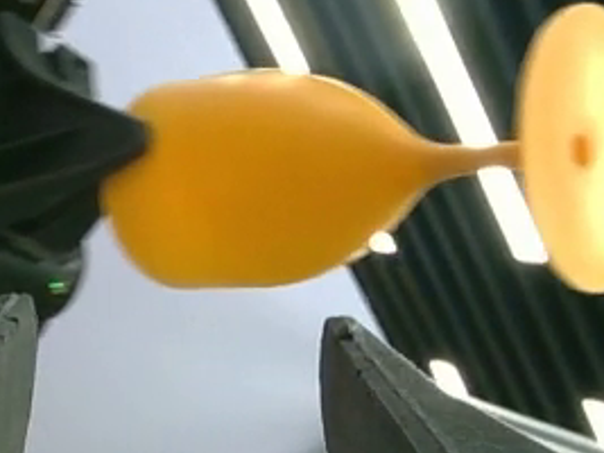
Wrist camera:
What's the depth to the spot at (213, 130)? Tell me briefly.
The depth is 0.30 m.
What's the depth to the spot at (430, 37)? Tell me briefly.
The depth is 2.49 m.
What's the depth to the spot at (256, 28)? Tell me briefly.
The depth is 3.27 m.
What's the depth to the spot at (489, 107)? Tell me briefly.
The depth is 2.55 m.
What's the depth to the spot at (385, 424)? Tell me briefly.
The depth is 0.10 m.
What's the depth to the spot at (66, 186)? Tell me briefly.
The depth is 0.32 m.
